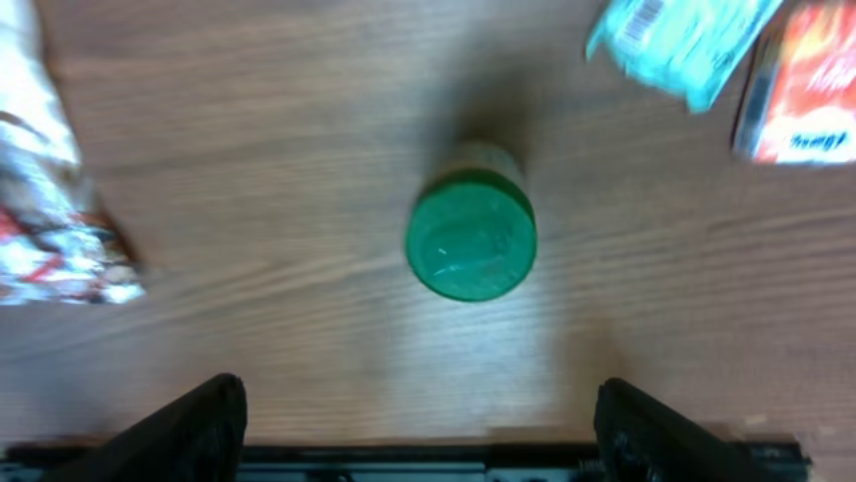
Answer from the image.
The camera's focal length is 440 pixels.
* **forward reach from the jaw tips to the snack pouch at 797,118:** 16 centimetres
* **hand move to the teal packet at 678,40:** right 13 centimetres; up 7 centimetres; forward 17 centimetres
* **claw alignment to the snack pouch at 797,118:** right 19 centimetres; up 4 centimetres
